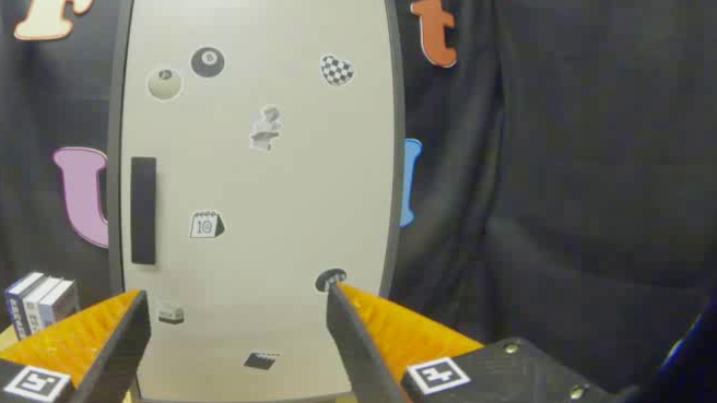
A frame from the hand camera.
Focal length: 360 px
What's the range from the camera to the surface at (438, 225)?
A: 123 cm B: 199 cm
A

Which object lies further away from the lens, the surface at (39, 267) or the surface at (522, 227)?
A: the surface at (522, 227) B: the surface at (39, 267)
A

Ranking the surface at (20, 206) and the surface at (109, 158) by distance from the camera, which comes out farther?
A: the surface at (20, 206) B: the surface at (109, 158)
A

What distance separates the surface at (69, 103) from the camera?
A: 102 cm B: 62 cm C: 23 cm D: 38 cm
B

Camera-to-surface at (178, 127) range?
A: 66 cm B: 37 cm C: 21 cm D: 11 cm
B

